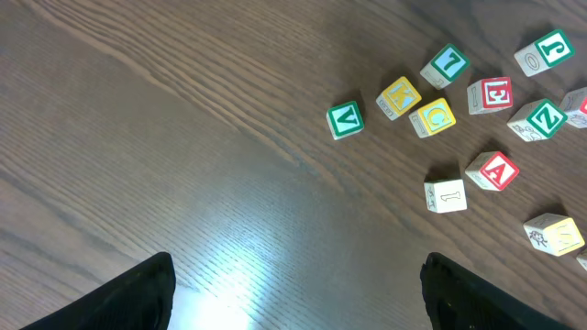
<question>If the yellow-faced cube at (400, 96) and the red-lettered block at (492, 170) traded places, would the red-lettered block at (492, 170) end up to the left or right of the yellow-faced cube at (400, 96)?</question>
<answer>Left.</answer>
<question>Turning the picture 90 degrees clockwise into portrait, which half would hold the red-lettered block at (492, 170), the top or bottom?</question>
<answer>Bottom.</answer>
